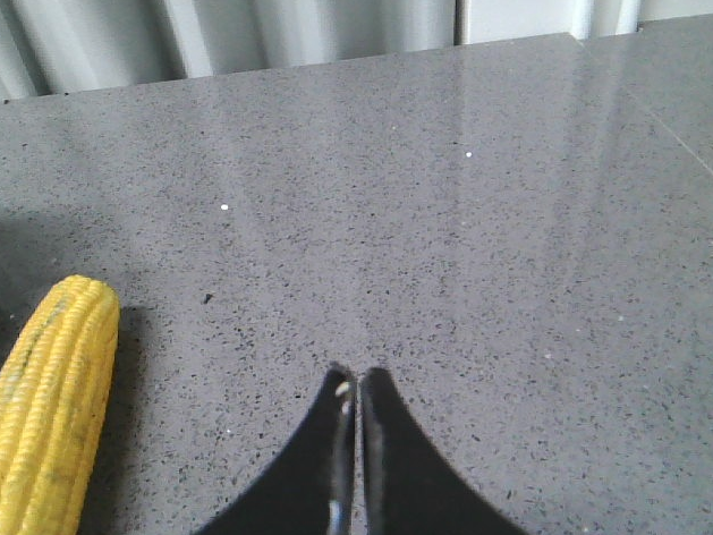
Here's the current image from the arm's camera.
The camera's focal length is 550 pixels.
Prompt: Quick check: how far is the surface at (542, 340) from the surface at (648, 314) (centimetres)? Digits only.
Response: 6.1

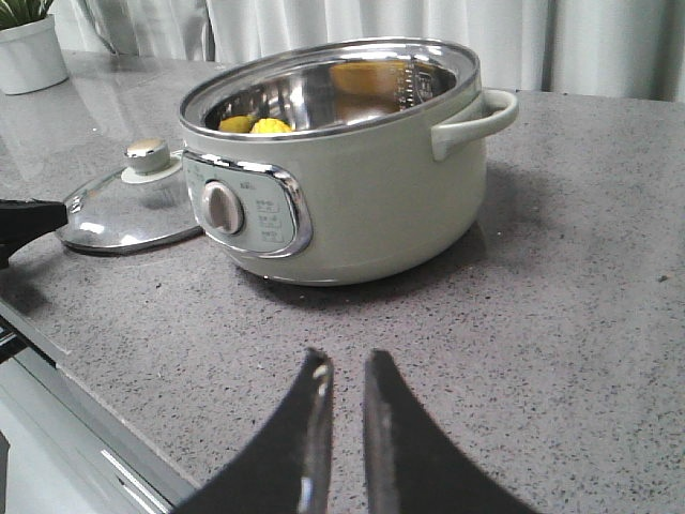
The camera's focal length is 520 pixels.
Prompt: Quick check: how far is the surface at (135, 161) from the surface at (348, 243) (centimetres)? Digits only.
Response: 31.9

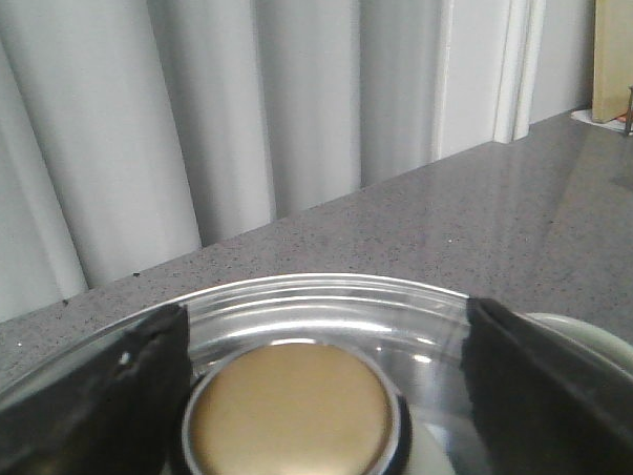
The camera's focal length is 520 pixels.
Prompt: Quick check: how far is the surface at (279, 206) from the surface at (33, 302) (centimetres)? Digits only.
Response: 27.4

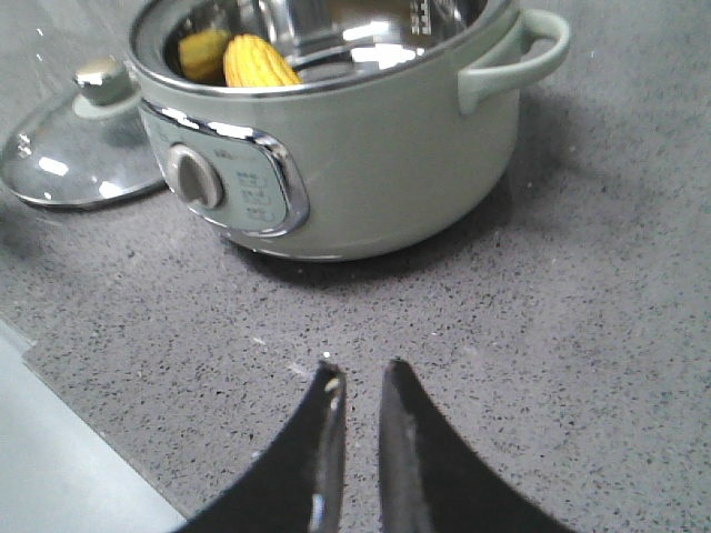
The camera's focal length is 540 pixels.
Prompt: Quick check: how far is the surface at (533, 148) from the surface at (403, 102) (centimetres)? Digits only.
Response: 18.5

